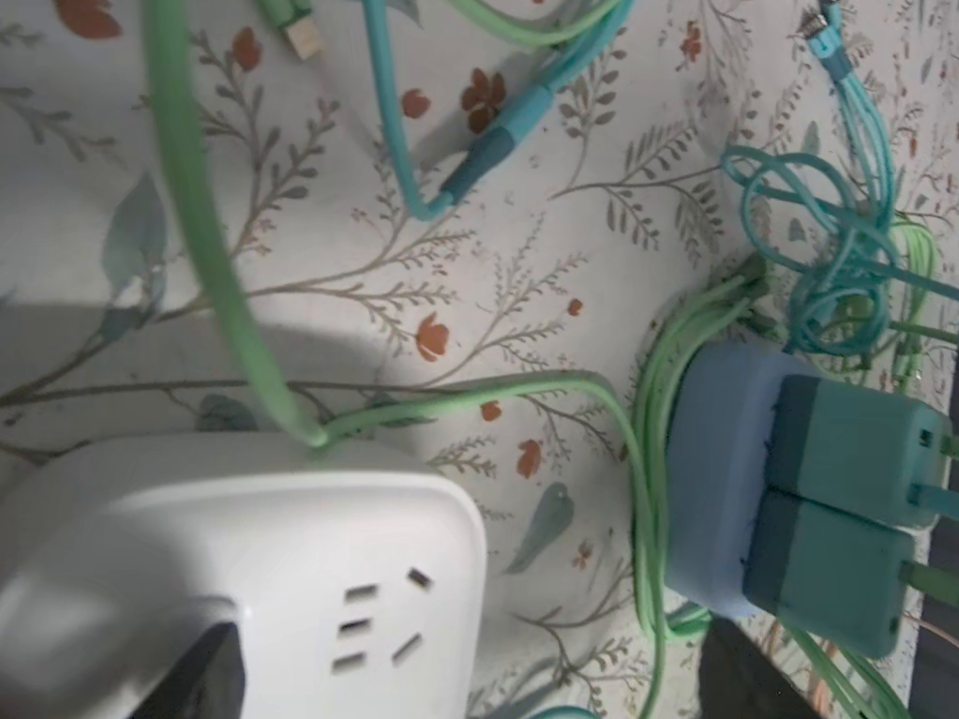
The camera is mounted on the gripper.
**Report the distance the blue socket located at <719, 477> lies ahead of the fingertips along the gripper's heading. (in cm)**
11.5 centimetres

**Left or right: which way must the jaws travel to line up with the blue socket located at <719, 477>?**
right

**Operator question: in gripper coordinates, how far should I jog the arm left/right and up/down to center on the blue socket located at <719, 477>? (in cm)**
right: 9.3 centimetres and down: 6.9 centimetres

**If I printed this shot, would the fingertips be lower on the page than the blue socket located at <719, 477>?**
yes

